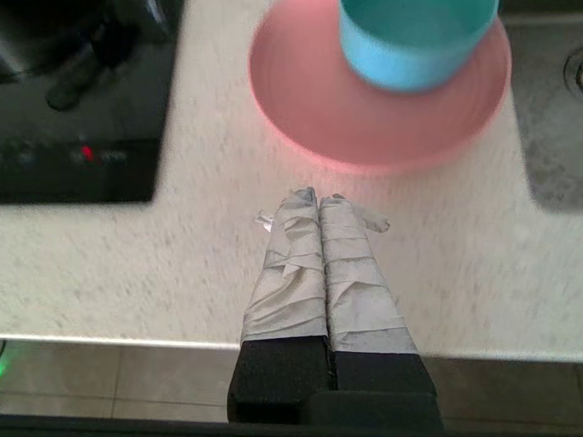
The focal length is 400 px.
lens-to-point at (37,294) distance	29.6 cm
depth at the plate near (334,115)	31.4 cm
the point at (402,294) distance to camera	27.4 cm
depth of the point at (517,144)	30.4 cm
